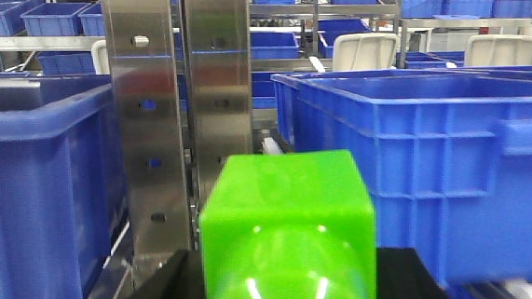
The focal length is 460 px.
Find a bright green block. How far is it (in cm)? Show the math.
Pixel: (289, 251)
Opposite edges: (203, 271), (375, 271)
Size in the image = 375 - 203 = 172 px
Physical size ≈ 3.4 cm
Distance = focal length · physical size / size in the image = 460 · 3.4 / 172 = 9.1 cm
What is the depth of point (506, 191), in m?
0.379
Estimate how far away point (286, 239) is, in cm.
8.7
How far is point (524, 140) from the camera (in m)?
0.351
